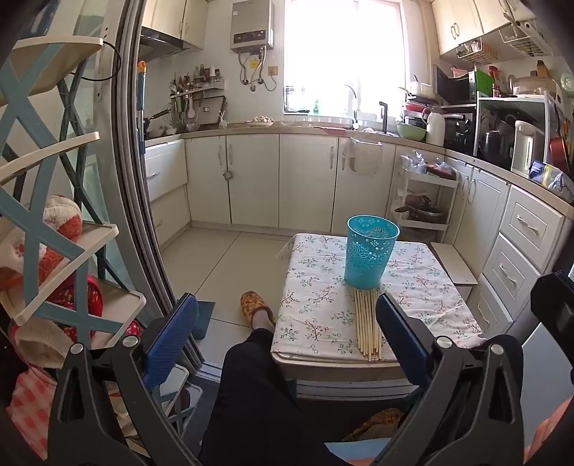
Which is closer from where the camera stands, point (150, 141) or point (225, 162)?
point (150, 141)

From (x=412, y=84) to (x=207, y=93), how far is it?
173.1 centimetres

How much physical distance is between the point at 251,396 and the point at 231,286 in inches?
34.73

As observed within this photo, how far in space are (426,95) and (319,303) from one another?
65.44 inches

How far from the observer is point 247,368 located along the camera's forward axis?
0.347 m

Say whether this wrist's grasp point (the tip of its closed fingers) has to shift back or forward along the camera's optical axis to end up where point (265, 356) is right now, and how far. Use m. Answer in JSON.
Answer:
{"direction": "forward", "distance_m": 0.254}

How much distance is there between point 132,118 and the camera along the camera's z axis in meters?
0.323

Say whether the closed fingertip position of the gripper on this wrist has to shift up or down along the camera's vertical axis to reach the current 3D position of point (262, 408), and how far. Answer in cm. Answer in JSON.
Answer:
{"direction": "down", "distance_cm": 24.5}

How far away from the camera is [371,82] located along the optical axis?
1464 mm

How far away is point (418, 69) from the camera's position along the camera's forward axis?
1.247m

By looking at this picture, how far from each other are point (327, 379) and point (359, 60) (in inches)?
83.69

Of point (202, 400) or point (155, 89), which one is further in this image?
point (155, 89)

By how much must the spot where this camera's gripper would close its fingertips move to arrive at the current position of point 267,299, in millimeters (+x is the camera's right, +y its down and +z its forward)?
(-91, 297, 930)

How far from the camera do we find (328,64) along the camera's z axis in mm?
1456

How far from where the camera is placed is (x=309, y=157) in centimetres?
131.1

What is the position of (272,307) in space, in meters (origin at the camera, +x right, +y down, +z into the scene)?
(-0.063, 0.358, 1.015)

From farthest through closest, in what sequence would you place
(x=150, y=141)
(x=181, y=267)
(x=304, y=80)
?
1. (x=304, y=80)
2. (x=181, y=267)
3. (x=150, y=141)

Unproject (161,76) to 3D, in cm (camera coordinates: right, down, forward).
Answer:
(-118.6, -149.6, 145.6)

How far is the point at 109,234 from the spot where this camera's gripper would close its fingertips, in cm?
32.0

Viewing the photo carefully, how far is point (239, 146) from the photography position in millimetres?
1350

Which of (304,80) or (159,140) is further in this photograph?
(304,80)

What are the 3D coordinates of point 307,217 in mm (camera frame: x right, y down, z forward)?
(154, -105, 1504)

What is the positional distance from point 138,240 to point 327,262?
505 millimetres

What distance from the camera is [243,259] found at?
1.351 meters

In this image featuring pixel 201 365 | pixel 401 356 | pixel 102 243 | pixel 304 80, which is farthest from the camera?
pixel 304 80

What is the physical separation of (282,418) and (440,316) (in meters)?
0.417

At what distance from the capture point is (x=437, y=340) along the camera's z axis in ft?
0.211
